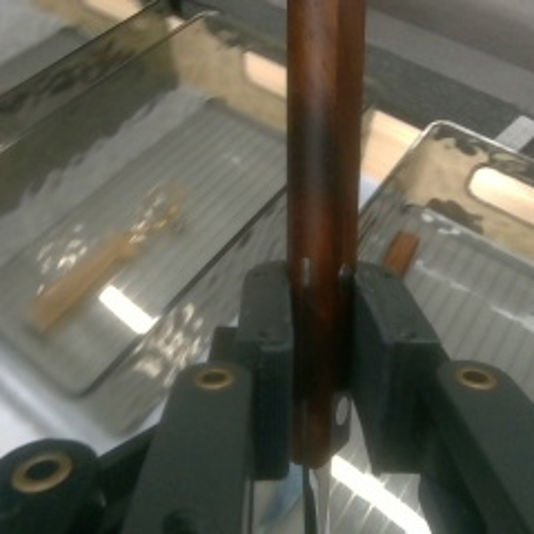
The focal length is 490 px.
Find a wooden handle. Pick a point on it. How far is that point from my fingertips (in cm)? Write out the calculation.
Where the fingertips would meet: at (313, 295), depth ~ 11.2 cm
Wooden handle: at (67, 292), depth ~ 30.4 cm
Ahead = object depth - fingertip depth = 30.4 - 11.2 = 19.2 cm
Right of the fingertips ~ -13.9 cm
Down from the fingertips ~ 0.9 cm
Total distance = sqrt(ahead**2 + right**2 + down**2) = sqrt(19.2**2 + (-13.9)**2 + 0.9**2) = 23.7 cm
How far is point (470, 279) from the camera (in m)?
0.325
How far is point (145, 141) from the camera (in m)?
0.378
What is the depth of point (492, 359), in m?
0.294
